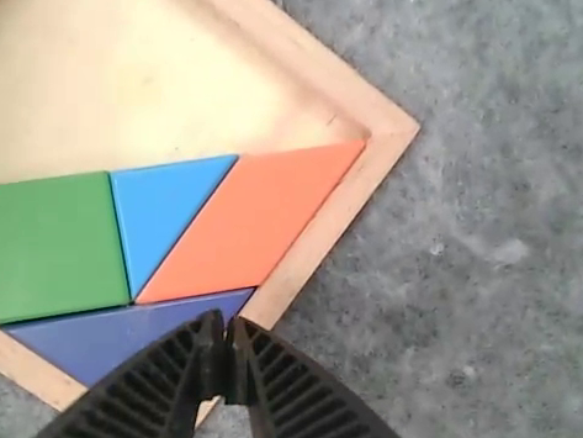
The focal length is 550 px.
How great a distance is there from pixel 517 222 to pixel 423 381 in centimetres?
5.6

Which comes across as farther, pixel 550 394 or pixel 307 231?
pixel 550 394

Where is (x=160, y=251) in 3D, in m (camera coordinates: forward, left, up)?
(0.151, 0.036, -0.009)

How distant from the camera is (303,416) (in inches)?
3.72

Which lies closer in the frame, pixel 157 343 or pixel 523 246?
pixel 157 343

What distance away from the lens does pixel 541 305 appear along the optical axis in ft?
0.572

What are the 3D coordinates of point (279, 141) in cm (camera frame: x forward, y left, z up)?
(15.9, 0.4, 2.2)

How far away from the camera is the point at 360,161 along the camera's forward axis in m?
0.157

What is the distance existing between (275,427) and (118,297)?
73 millimetres

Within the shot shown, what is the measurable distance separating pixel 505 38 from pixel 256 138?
0.263 ft

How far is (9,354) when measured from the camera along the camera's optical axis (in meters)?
0.150

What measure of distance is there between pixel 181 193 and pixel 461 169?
0.272ft

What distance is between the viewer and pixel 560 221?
174 mm

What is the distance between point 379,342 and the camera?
6.58 inches

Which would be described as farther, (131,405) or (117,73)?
(117,73)

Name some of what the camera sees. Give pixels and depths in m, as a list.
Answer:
- dark blue triangle (121, 334): 0.150 m
- light blue triangle (163, 210): 0.151 m
- orange parallelogram (249, 219): 0.153 m
- green square (47, 243): 0.147 m
- tray (121, 57): 0.153 m

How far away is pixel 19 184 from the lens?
0.479 ft

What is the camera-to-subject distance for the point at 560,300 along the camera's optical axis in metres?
0.175
